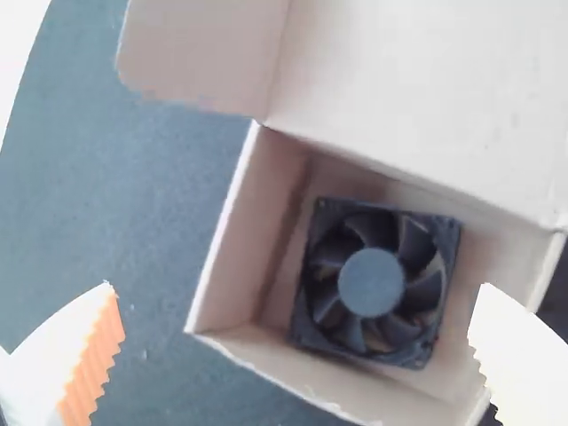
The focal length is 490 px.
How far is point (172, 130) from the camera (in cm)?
39.7
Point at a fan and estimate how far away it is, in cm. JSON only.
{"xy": [372, 285], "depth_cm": 26.6}
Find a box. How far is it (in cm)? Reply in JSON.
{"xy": [235, 257], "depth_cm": 29.4}
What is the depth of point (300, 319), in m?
0.30
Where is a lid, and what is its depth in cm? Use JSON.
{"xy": [427, 97], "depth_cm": 22.0}
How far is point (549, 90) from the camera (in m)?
0.19
